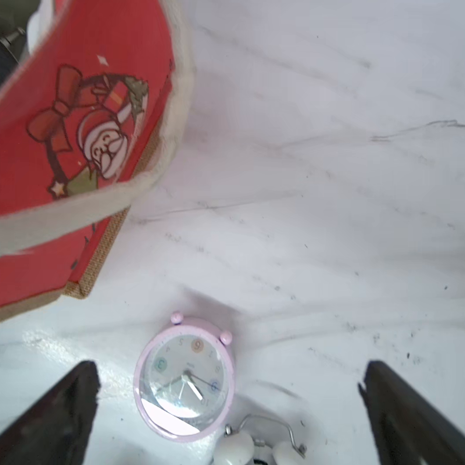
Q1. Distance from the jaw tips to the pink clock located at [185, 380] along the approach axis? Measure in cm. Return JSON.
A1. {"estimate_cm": 10.3}

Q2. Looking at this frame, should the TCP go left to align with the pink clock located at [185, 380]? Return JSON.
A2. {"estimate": true}

